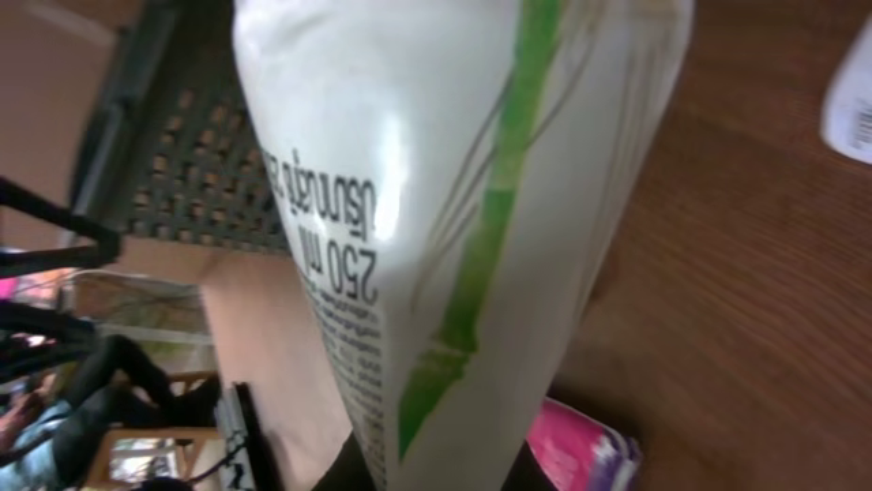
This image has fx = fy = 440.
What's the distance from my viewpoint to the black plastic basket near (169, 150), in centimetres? 40.6 cm.
